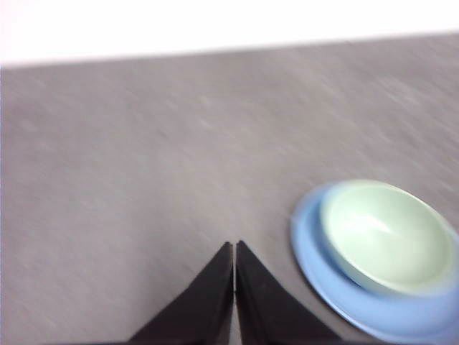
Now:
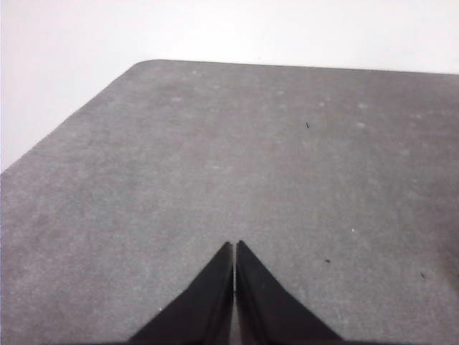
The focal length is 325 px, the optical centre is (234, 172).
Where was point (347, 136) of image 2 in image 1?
[193, 140]
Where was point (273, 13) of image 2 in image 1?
[105, 10]
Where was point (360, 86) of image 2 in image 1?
[202, 76]
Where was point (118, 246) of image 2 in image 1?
[14, 308]
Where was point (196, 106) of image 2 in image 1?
[48, 130]
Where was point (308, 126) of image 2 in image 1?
[161, 135]
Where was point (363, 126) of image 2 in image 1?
[206, 125]
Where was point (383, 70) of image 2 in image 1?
[221, 51]
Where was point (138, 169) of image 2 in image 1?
[8, 224]
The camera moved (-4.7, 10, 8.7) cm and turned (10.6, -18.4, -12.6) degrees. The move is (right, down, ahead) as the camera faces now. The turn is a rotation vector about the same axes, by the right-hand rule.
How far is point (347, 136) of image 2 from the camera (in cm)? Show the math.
Same point in image 1: (193, 140)
Lens distortion: small
Without the rotation = (193, 140) rotated by (-10.6, 18.4, 12.6) degrees = (299, 204)
Shift in y = 204 - 136 = 68 px
Pixels from centre = 204 - 172 = 32 px
Depth = (focal length × move down - pixels from centre × move ahead) / shift = (325 × 10 - 32 × 8.7) / 68 = (3250 - 278.4) / 68 = 2971.6 / 68 = 43.7 cm
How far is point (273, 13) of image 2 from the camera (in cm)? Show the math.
Same point in image 1: (105, 10)
Lens distortion: small
Without the rotation = (105, 10) rotated by (-10.6, 18.4, 12.6) degrees = (247, 76)
Shift in y = 76 - 13 = 63 px
Pixels from centre = 76 - 172 = -96 px
Depth = (focal length × move down - pixels from centre × move ahead) / shift = (325 × 10 - (-96) × 8.7) / 63 = (3250 - (-835.2)) / 63 = 4085.2 / 63 = 64.8 cm
